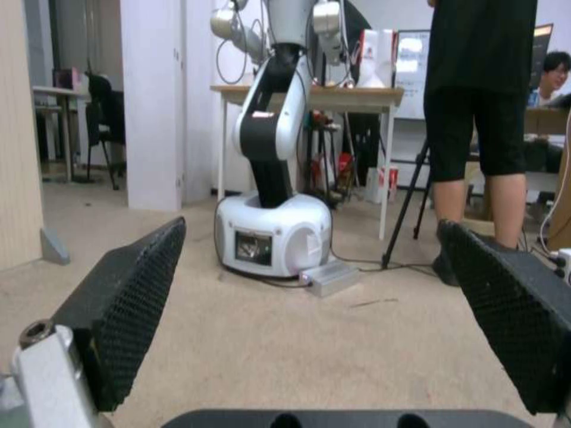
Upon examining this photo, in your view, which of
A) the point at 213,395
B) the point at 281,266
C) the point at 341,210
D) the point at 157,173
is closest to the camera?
the point at 213,395

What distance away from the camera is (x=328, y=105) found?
6.450ft

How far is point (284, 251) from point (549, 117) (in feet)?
6.502

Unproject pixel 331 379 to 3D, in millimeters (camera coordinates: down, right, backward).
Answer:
(328, 118, -759)

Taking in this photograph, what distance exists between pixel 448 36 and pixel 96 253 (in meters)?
1.787

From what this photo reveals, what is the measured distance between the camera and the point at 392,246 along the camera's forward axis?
1.492 m

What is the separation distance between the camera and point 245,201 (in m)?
1.365

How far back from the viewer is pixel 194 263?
138.3 cm

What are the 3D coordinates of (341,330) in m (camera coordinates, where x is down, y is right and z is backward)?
(0.293, 0.183, -0.963)

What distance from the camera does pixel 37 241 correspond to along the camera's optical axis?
1281mm

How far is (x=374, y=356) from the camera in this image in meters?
0.852

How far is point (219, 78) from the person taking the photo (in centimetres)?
265.9

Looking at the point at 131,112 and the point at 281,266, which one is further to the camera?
the point at 131,112

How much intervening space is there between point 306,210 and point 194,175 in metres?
1.509

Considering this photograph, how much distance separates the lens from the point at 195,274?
4.194 feet

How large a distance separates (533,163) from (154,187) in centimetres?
291.7

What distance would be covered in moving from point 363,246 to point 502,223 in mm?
713

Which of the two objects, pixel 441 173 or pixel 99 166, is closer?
pixel 441 173

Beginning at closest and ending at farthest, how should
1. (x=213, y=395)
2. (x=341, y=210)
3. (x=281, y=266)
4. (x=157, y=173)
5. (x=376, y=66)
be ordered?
(x=213, y=395)
(x=281, y=266)
(x=376, y=66)
(x=157, y=173)
(x=341, y=210)

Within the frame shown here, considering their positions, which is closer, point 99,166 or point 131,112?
point 131,112

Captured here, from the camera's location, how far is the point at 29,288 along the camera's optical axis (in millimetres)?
1082

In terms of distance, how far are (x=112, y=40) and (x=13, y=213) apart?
4039 millimetres

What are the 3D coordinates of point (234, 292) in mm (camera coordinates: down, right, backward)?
(236, -210, -1157)
